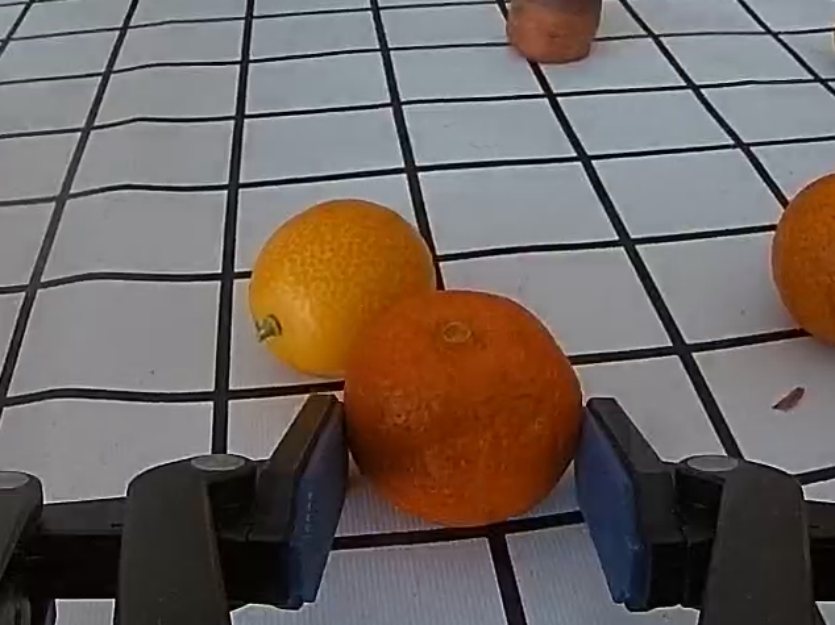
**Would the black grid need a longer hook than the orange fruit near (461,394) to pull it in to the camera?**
yes

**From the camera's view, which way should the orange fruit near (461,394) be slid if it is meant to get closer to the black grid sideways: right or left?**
left

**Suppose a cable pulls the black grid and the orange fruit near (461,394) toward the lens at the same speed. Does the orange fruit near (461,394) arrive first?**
yes

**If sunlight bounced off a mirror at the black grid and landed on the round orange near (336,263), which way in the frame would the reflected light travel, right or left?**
right

